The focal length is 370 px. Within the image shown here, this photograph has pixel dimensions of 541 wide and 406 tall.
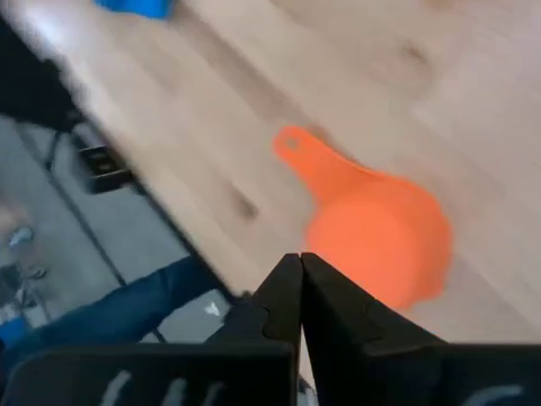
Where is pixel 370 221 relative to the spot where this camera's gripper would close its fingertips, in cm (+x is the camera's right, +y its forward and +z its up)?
(4.9, 10.0, 0.9)

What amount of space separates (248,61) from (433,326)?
238mm

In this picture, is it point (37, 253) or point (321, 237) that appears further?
point (37, 253)

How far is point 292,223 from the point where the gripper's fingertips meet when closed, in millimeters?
195

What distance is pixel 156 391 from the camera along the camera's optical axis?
0.036 m

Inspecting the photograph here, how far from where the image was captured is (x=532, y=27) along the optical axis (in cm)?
18.1

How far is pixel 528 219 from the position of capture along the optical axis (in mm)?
204

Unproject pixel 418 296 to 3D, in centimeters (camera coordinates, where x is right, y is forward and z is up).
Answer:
(9.0, 22.2, -5.6)

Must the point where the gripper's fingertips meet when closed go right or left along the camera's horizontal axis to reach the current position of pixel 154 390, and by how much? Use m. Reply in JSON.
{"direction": "left", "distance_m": 0.019}

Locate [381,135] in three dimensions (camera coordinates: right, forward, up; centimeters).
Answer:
(7.2, 24.0, 4.4)

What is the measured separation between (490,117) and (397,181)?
0.209ft

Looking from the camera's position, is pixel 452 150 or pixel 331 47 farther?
pixel 331 47

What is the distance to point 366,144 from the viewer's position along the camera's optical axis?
0.811 feet

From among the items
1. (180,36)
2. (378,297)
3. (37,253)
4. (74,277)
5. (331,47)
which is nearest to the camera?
(378,297)

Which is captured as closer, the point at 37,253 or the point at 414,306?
the point at 414,306

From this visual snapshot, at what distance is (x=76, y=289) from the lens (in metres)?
2.732

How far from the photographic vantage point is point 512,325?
22.3cm

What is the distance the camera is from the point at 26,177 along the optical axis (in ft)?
9.011

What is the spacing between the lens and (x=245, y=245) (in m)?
0.344

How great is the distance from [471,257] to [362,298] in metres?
0.185

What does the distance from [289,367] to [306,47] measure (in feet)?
0.824

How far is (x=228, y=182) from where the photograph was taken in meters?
0.334

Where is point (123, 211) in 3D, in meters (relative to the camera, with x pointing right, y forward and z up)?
(-0.822, 2.009, -0.047)

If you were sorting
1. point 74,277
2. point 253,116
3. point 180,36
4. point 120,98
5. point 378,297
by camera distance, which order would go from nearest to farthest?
point 378,297
point 253,116
point 180,36
point 120,98
point 74,277

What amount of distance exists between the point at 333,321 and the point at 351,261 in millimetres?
149

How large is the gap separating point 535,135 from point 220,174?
0.235 meters

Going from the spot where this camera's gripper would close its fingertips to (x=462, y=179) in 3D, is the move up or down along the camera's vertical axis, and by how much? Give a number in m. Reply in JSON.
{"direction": "up", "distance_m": 0.033}
